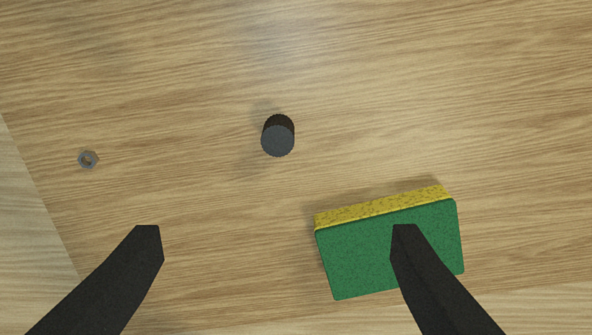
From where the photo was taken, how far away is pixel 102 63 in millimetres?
279

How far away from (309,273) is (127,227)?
0.553ft

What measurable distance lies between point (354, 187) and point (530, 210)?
0.156 meters

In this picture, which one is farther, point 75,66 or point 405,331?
point 405,331

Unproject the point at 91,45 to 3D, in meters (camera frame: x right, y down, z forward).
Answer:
(-0.147, -0.088, 0.274)

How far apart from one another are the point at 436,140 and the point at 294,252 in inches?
6.12

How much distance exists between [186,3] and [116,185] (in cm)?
15.9

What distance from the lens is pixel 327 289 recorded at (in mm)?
362

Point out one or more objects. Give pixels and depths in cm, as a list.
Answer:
- cap (278, 135): 26.9 cm
- sponge (368, 238): 30.3 cm
- nut (85, 162): 30.6 cm

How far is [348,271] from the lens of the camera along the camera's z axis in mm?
316

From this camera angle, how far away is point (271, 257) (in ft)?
1.139

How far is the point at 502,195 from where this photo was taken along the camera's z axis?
0.323 meters

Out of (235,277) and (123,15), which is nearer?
(123,15)

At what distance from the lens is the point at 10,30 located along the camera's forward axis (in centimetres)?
26.9

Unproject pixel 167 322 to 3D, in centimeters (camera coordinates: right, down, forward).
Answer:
(-12.8, 15.3, 37.7)

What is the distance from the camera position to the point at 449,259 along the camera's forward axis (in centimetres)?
31.1

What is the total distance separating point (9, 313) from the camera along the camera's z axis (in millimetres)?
373

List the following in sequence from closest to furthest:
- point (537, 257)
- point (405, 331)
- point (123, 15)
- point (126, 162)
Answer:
point (123, 15) < point (126, 162) < point (537, 257) < point (405, 331)
